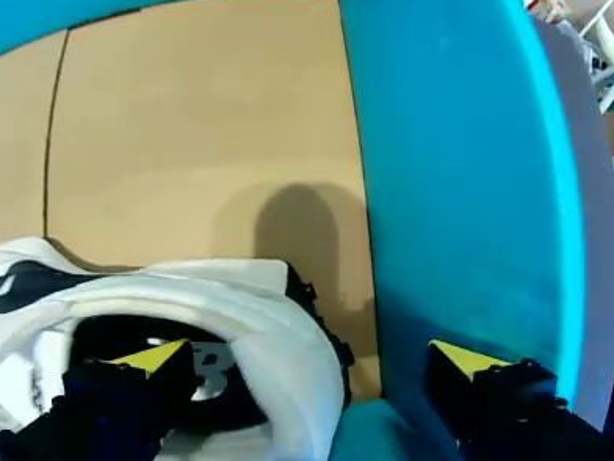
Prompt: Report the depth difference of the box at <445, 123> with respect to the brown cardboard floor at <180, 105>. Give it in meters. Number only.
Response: -0.078

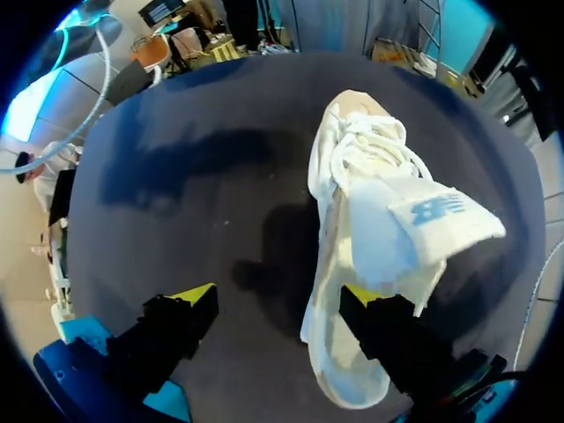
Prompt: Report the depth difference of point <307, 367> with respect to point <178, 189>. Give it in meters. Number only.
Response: -0.061

